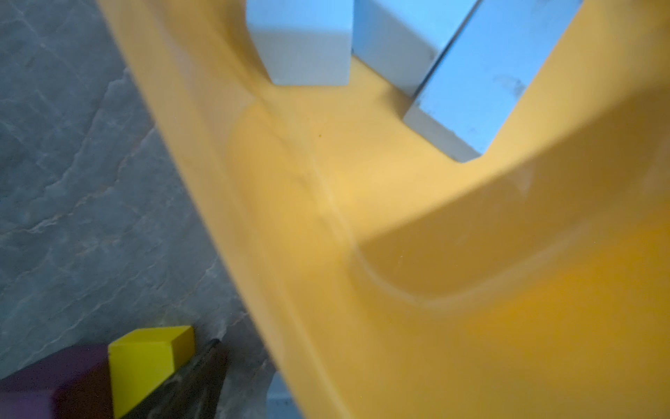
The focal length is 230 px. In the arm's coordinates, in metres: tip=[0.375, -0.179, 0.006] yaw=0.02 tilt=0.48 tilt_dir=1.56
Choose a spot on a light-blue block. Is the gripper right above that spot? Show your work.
Light-blue block: at (298, 31)
Spot straight below the gripper: (333, 343)
Error right in the picture ≈ -0.010 m
Error up in the picture ≈ 0.098 m
Picture right, in the arm's axes = (cos(yaw), sin(yaw)) = (cos(0.02), sin(0.02)) = (1.000, 0.020)
Picture up, in the arm's axes = (-sin(yaw), cos(yaw)) = (-0.020, 1.000)
Move = error right * picture right + error up * picture up = -0.010 * (1.000, 0.020) + 0.098 * (-0.020, 1.000) = (-0.012, 0.098) m
Target = tip + move = (0.375, -0.179) + (-0.012, 0.098) = (0.363, -0.081) m
Length of the move = sqrt((-0.012)^2 + 0.098^2) = 0.099 m
Lined up (within 0.02 m)? 0.099 >= 0.02, so no
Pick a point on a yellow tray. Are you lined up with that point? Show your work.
Yellow tray: at (445, 288)
Spot straight below the gripper: (333, 343)
Error right in the picture ≈ 0.044 m
Error up in the picture ≈ 0.022 m
Picture right, in the arm's axes = (cos(yaw), sin(yaw)) = (cos(0.02), sin(0.02)) = (1.000, 0.020)
Picture up, in the arm's axes = (-sin(yaw), cos(yaw)) = (-0.020, 1.000)
Move = error right * picture right + error up * picture up = 0.044 * (1.000, 0.020) + 0.022 * (-0.020, 1.000) = (0.044, 0.023) m
Target = tip + move = (0.375, -0.179) + (0.044, 0.023) = (0.419, -0.156) m
Length of the move = sqrt(0.044^2 + 0.023^2) = 0.050 m
Lined up (within 0.02 m)? 0.050 >= 0.02, so no
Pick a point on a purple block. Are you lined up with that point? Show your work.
Purple block: at (61, 387)
Spot straight below the gripper: (333, 343)
Error right in the picture ≈ -0.083 m
Error up in the picture ≈ 0.001 m
Picture right, in the arm's axes = (cos(yaw), sin(yaw)) = (cos(0.02), sin(0.02)) = (1.000, 0.020)
Picture up, in the arm's axes = (-sin(yaw), cos(yaw)) = (-0.020, 1.000)
Move = error right * picture right + error up * picture up = -0.083 * (1.000, 0.020) + 0.001 * (-0.020, 1.000) = (-0.083, -0.001) m
Target = tip + move = (0.375, -0.179) + (-0.083, -0.001) = (0.292, -0.180) m
Length of the move = sqrt((-0.083)^2 + (-0.001)^2) = 0.083 m
Lined up (within 0.02 m)? 0.083 >= 0.02, so no
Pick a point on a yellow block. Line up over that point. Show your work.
Yellow block: at (150, 352)
Spot straight below the gripper: (333, 343)
Error right in the picture ≈ -0.066 m
Error up in the picture ≈ 0.003 m
Picture right, in the arm's axes = (cos(yaw), sin(yaw)) = (cos(0.02), sin(0.02)) = (1.000, 0.020)
Picture up, in the arm's axes = (-sin(yaw), cos(yaw)) = (-0.020, 1.000)
Move = error right * picture right + error up * picture up = -0.066 * (1.000, 0.020) + 0.003 * (-0.020, 1.000) = (-0.066, 0.002) m
Target = tip + move = (0.375, -0.179) + (-0.066, 0.002) = (0.309, -0.177) m
Length of the move = sqrt((-0.066)^2 + 0.002^2) = 0.066 m
Lined up already (within 0.02 m)? 0.066 >= 0.02, so no
